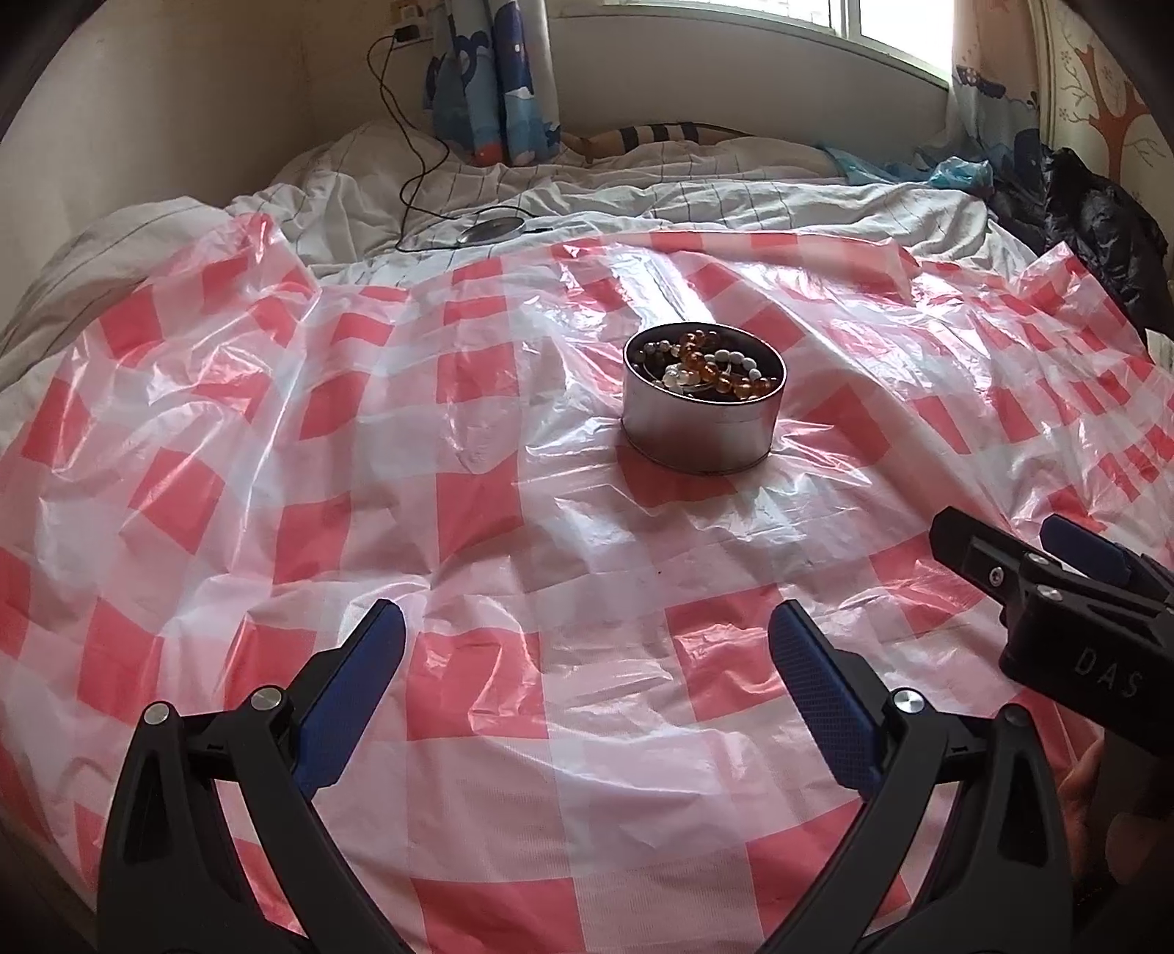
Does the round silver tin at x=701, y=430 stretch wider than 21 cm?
No
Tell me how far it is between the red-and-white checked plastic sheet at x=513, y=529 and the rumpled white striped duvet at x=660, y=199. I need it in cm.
Approx. 65.1 cm
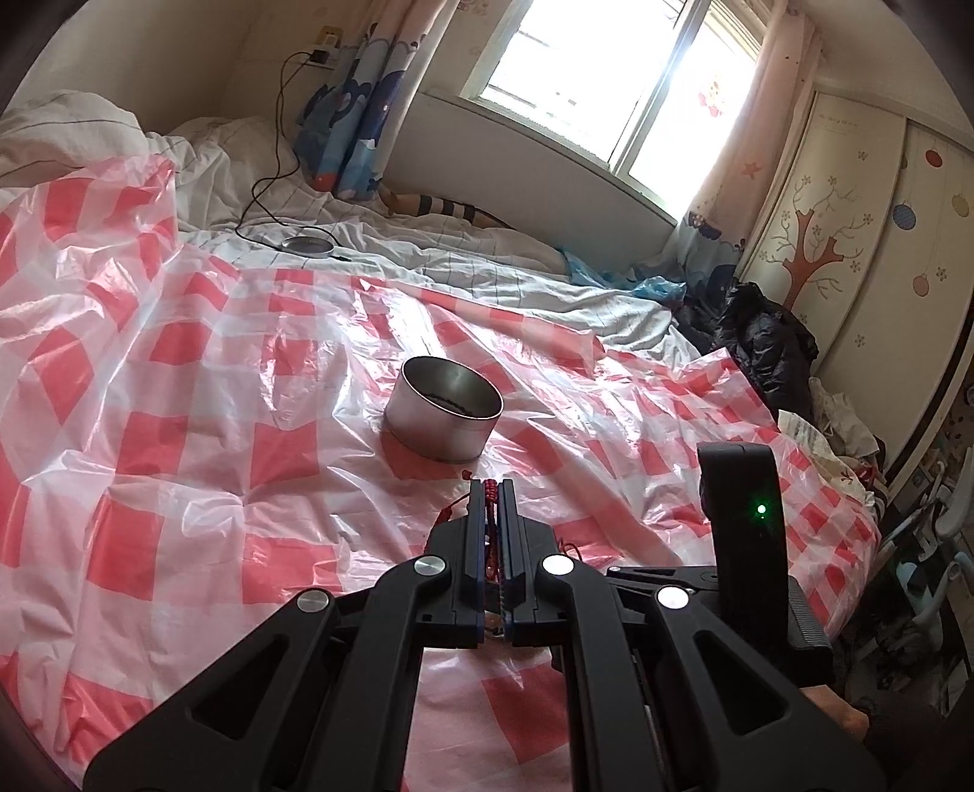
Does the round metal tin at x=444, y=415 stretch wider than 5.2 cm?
Yes
